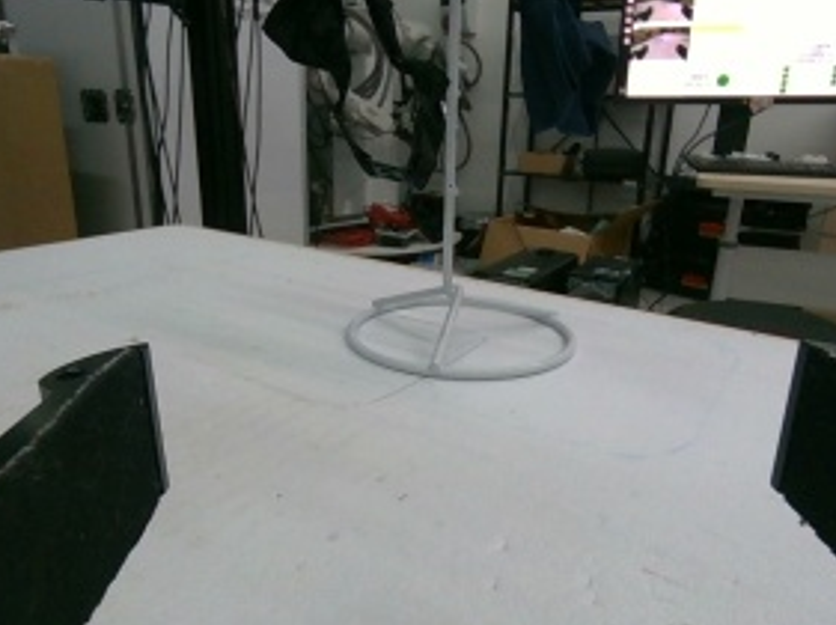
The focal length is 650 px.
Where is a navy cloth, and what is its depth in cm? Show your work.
Position in the image: (566, 49)
Opposite edges: (521, 63), (613, 56)
Size in the image = √((613 - 521)² + (63 - 56)²) = 92 px
Actual size ≈ 3.9 cm
Distance from the camera = focal length · actual size / size in the image = 650 · 3.9 / 92 = 27.6 cm
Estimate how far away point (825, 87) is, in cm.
148.4
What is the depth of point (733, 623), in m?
0.180
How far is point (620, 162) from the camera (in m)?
2.924
